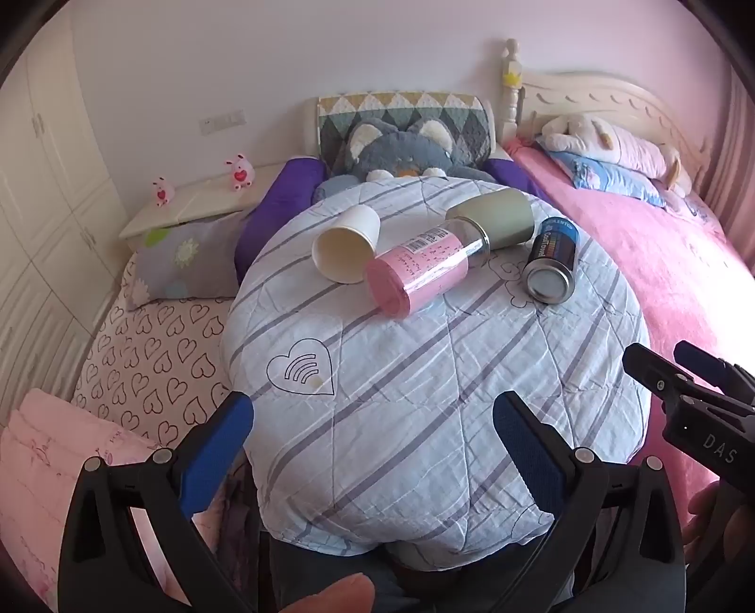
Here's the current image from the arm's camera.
If this photo were converted to a disparity image with closer points shown lighter, which would be darker, the white paper cup located at 342,252 or the grey plush cat located at 378,152? Format: JSON
=> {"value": "the grey plush cat"}
Sweeping the blue-and-black can located at 549,271 closer to the white paper cup located at 342,252: fingers go on which side of the blue-and-black can located at 549,271, left or right, in the camera view? Format: JSON
=> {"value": "right"}
